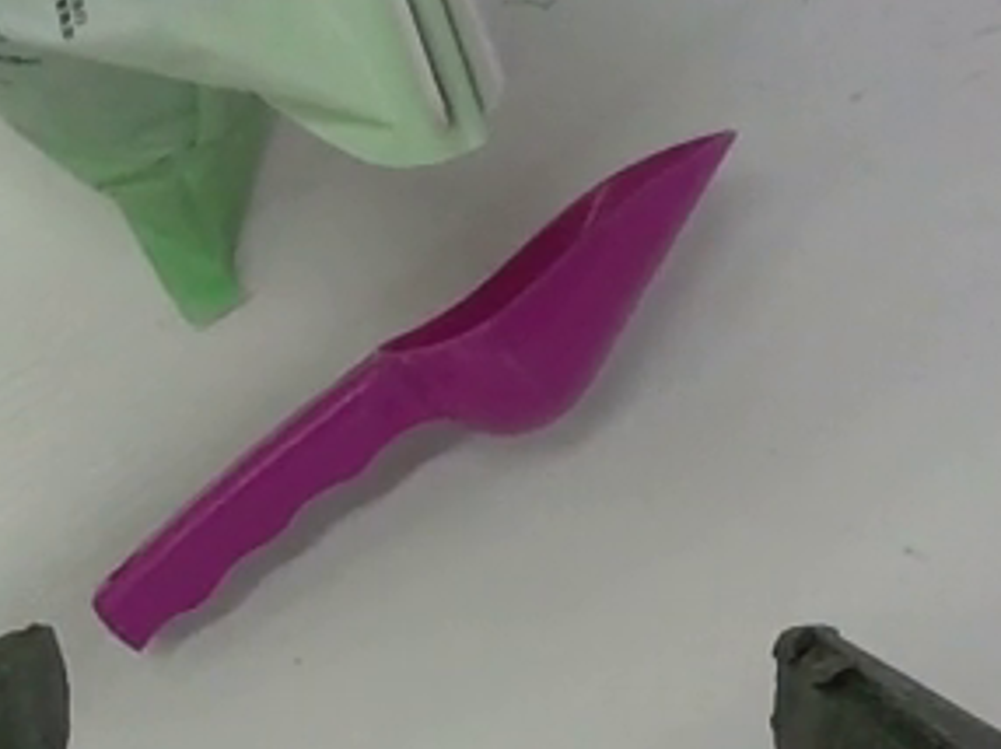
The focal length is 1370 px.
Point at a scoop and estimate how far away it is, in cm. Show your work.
Location: (498, 362)
Edges: (123, 639), (685, 222)
Size in pixels = sqrt((685 - 123)^2 + (639 - 222)^2) = 700 px
Real size: about 20.0 cm
Depth = focal length * real size / size in pixels = 1370 * 20.0 / 700 = 39.1 cm
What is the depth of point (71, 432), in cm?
41.0
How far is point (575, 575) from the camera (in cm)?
44.0
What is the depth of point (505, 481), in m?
0.434
